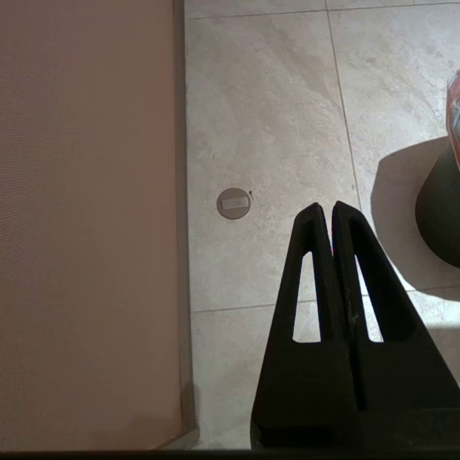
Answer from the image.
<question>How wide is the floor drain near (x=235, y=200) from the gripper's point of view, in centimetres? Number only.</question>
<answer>5.7</answer>
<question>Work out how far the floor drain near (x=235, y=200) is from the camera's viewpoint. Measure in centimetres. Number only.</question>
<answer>73.1</answer>
